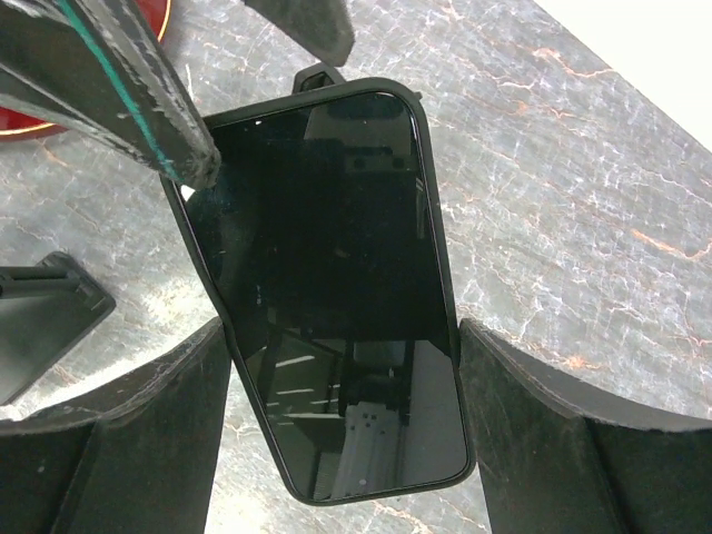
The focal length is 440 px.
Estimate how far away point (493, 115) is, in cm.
48.1
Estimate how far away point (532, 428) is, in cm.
8.7
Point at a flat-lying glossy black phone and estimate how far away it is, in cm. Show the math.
Location: (315, 239)
Opposite edges: (220, 312), (449, 276)
Apparent span = √((449 − 220)² + (312 − 276)²) = 232 px
Physical span ≈ 7.1 cm
Distance = focal length × physical span / apparent span = 440 × 7.1 / 232 = 13.5 cm
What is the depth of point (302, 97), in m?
0.111
